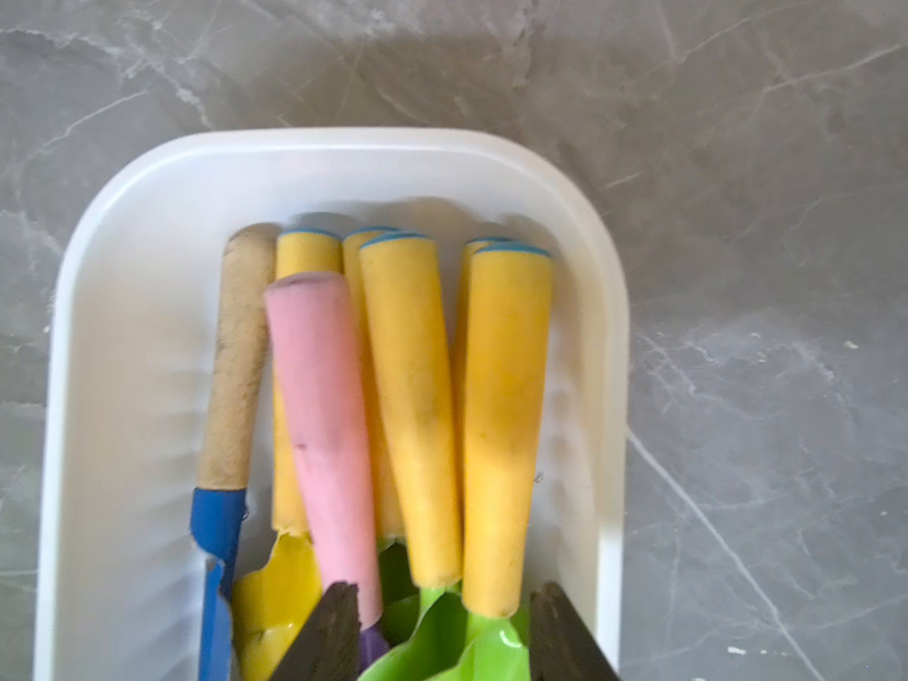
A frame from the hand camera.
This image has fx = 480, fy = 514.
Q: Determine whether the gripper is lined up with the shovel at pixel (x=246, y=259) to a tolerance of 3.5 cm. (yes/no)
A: No
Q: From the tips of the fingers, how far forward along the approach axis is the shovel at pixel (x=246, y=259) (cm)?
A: About 11.1 cm
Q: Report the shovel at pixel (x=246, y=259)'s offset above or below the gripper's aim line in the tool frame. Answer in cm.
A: 3.0 cm up
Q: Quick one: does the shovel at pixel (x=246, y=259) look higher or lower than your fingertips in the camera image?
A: Higher
